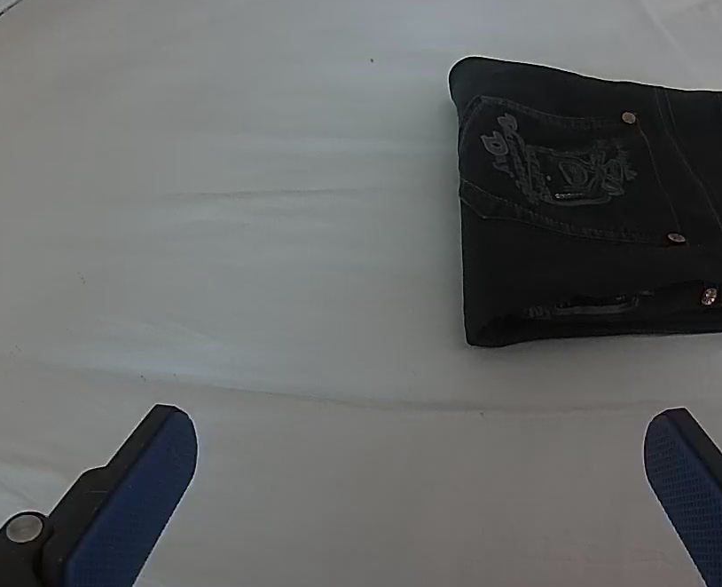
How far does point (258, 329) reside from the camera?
33.8 centimetres

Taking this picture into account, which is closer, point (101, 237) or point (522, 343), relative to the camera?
point (522, 343)

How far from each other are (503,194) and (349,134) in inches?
7.00

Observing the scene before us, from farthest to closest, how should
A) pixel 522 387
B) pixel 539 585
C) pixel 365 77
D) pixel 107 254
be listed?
pixel 365 77, pixel 107 254, pixel 522 387, pixel 539 585

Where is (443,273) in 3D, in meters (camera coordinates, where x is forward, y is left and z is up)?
(0.357, -0.053, 0.013)

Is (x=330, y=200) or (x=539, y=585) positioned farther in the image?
(x=330, y=200)

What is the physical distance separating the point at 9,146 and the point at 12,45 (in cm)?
42.6

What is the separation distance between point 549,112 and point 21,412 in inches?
17.74

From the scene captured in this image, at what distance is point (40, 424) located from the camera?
11.78 inches

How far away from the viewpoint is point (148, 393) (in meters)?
0.31

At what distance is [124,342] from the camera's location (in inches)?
13.32

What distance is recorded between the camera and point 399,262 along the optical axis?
1.201ft

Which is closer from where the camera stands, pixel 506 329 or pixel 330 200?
pixel 506 329

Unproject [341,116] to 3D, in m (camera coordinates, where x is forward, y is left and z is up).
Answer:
(0.495, 0.020, 0.162)

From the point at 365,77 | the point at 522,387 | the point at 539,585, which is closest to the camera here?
the point at 539,585

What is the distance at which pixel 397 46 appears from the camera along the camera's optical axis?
0.59m

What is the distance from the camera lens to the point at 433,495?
25.8 centimetres

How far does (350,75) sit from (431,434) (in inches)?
16.12

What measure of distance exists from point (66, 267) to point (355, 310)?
0.23 meters

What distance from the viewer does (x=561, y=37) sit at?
0.60 m

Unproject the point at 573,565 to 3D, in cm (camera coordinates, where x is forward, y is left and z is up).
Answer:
(22.5, -9.6, -12.9)

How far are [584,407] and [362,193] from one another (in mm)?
229

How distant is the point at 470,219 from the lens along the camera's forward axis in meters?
0.35
